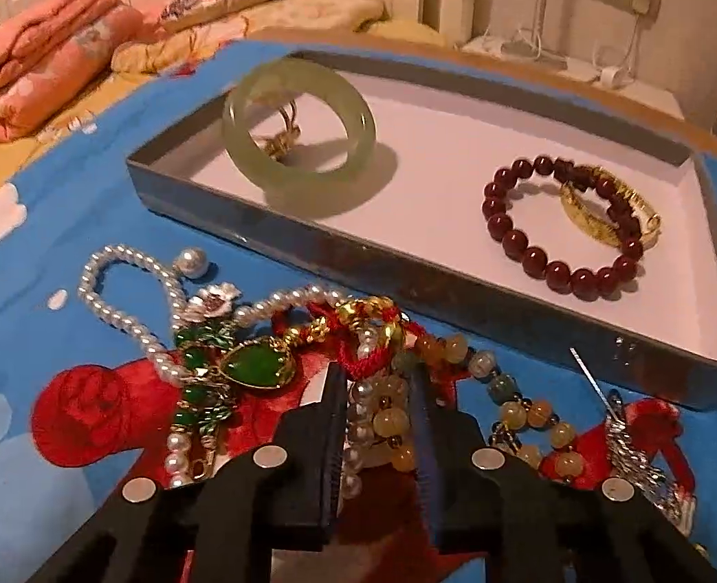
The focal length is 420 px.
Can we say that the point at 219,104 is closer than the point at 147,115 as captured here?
Yes

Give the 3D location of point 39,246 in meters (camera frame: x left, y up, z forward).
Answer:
(0.188, 0.024, 0.196)

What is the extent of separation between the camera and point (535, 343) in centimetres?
14.2

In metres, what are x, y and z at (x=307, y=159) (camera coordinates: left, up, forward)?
(0.029, 0.074, 0.230)

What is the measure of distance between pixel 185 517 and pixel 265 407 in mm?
74

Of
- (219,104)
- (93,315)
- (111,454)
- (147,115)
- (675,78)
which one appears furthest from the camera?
(675,78)

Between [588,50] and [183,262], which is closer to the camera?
[183,262]

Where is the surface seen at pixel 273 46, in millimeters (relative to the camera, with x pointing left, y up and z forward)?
(87, 243, 367)

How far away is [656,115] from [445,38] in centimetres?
74.3

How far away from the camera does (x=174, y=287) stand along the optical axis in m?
0.169

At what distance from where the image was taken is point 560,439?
122mm

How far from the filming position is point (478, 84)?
0.802 ft

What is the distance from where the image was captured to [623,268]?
0.157 meters

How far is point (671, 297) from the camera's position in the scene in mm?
160

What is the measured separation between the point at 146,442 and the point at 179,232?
0.356 ft

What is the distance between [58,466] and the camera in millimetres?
121

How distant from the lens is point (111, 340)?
15.8cm

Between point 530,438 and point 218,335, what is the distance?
0.113 meters

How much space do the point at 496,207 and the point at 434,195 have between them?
3.5 centimetres

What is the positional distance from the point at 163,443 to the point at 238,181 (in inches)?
5.65

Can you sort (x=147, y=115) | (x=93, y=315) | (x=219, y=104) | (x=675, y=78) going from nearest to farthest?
(x=93, y=315) → (x=219, y=104) → (x=147, y=115) → (x=675, y=78)

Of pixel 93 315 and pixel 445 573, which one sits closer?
pixel 445 573

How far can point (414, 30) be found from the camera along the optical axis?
0.845 m
